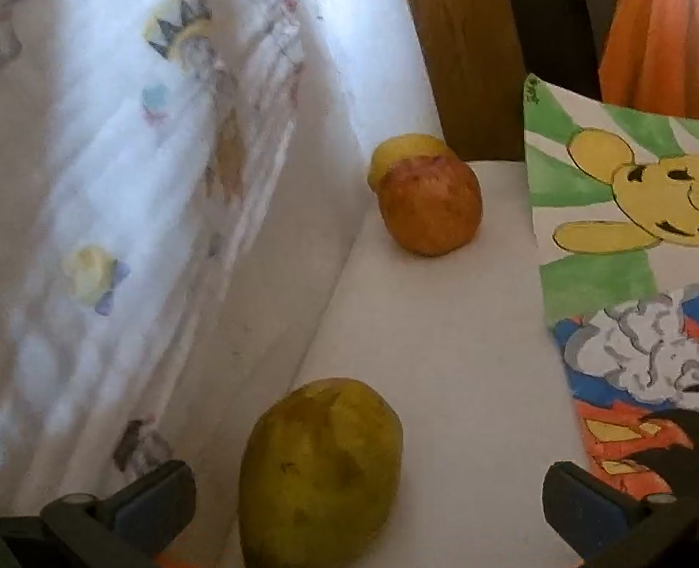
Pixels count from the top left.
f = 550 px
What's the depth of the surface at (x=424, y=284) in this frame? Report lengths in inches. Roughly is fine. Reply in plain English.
12 inches, roughly.
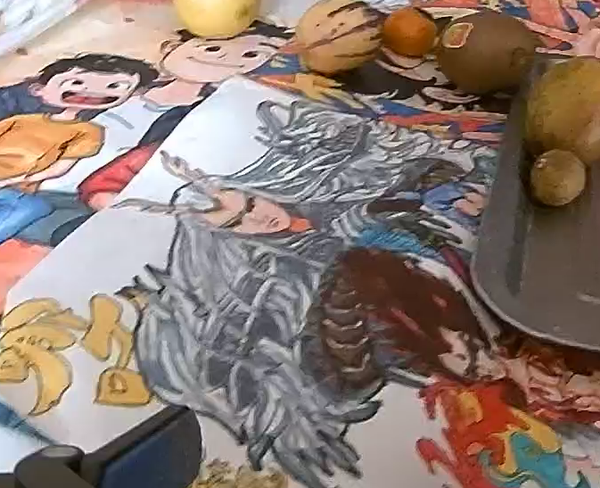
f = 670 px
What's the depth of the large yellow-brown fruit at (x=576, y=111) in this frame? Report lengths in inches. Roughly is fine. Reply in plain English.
12 inches, roughly.
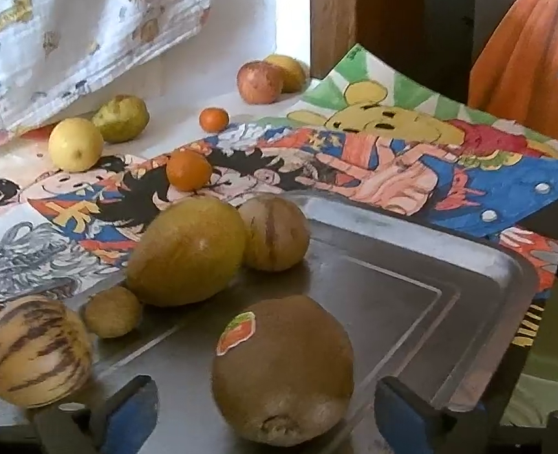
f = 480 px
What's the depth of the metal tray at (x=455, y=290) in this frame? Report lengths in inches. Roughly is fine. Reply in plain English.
11 inches, roughly.
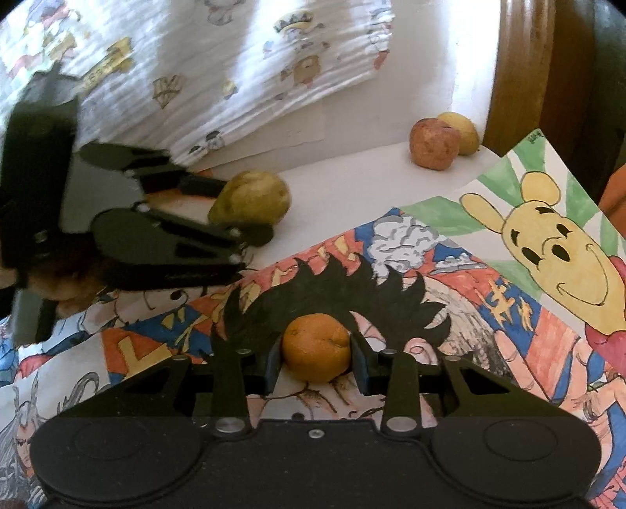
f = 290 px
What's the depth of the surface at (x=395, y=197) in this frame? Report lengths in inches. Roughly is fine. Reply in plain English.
11 inches, roughly.
